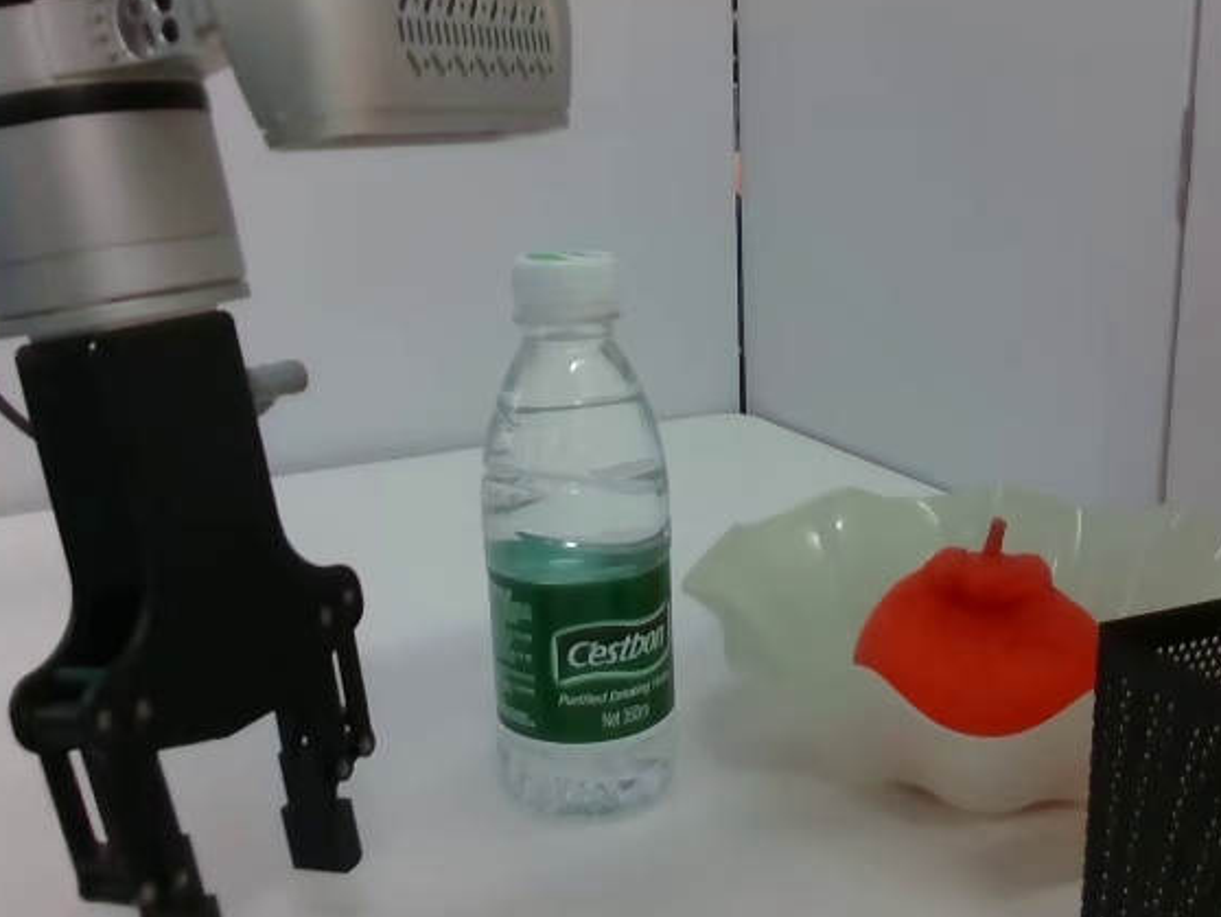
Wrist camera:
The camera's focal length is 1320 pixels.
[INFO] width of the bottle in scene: 2 in.
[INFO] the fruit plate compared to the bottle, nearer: The bottle.
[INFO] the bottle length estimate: 7 in.
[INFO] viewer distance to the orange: 17 in.
